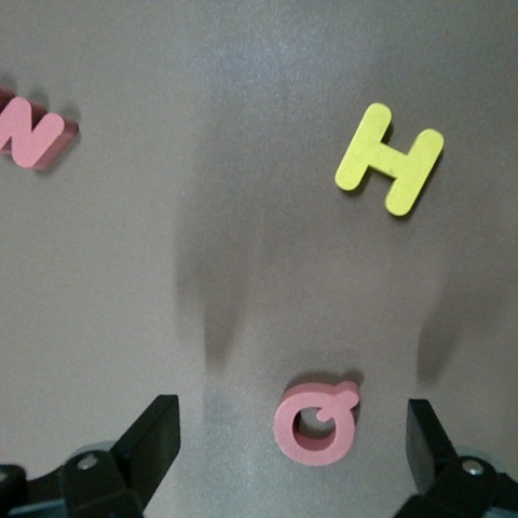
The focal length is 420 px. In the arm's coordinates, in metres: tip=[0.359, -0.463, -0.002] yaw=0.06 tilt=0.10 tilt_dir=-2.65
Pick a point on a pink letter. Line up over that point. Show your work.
Pink letter: pixel (318, 424)
Going straight down, the gripper lands at: (293, 420)
Error right in the picture: about 0.009 m
Error up in the picture: about -0.005 m
Picture right, in the arm's axes = (cos(yaw), sin(yaw)) = (cos(0.06), sin(0.06)) = (0.998, 0.060)
Picture up, in the arm's axes = (-sin(yaw), cos(yaw)) = (-0.060, 0.998)
Move = error right * picture right + error up * picture up = 0.009 * (0.998, 0.060) + (-0.005) * (-0.060, 0.998) = (0.009, -0.004) m
New position = tip + move = (0.359, -0.463) + (0.009, -0.004) = (0.368, -0.467) m
Length of the move = sqrt(0.009^2 + (-0.004)^2) = 0.010 m
Lined up already (within 0.02 m)? 0.010 < 0.02, so yes
